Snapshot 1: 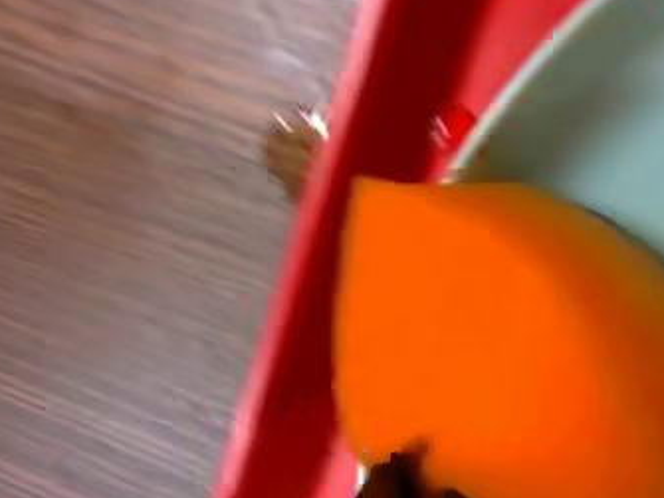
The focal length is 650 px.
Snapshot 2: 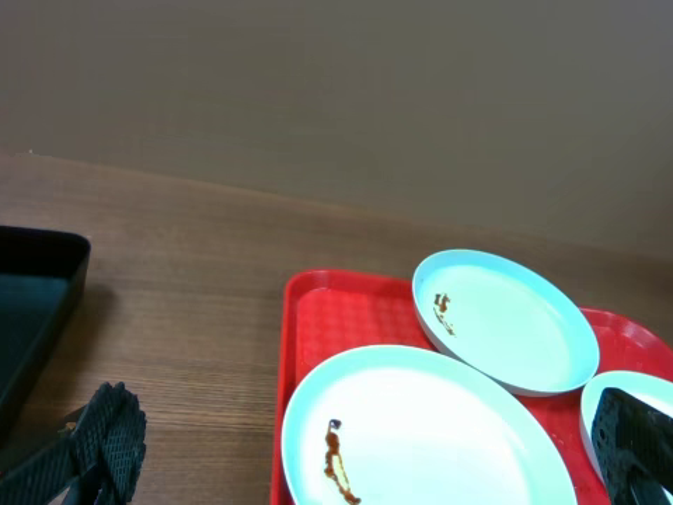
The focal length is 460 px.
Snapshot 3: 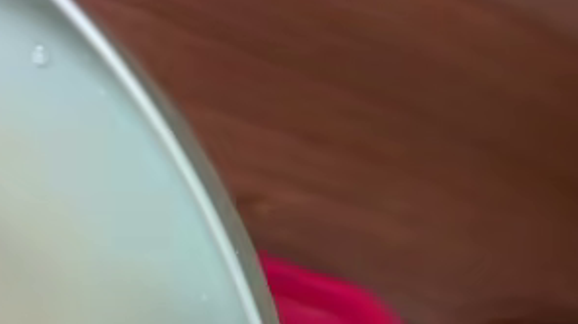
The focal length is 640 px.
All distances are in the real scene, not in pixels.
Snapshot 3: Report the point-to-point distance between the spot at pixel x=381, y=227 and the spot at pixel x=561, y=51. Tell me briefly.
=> About 201mm, straight-line.
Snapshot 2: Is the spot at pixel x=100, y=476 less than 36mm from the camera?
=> No.
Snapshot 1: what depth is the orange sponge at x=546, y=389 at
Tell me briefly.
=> 81mm from the camera.
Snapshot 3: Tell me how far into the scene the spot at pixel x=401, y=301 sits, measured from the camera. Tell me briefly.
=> Estimated at 340mm.
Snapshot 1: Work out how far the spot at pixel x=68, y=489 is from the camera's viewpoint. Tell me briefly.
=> The spot at pixel x=68, y=489 sits about 155mm away.
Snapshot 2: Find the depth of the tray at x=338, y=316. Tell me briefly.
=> Roughly 413mm.
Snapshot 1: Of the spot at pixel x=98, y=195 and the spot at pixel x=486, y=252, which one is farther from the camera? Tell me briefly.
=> It's the spot at pixel x=98, y=195.
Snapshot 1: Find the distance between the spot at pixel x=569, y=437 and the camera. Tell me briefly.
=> That's 79mm.
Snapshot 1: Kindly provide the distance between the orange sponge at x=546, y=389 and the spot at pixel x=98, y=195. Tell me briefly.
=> Looks like 100mm.
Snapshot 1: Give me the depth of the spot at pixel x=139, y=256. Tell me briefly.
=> It's about 139mm away.
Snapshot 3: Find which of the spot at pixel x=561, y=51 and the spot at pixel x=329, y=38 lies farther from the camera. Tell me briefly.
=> Probably the spot at pixel x=561, y=51.
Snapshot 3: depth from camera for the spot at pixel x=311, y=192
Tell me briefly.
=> Roughly 345mm.
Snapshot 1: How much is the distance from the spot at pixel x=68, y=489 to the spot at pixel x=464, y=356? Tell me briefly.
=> Around 111mm, point to point.
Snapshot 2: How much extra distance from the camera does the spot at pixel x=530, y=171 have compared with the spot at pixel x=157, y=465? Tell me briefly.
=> It's 374mm deeper.
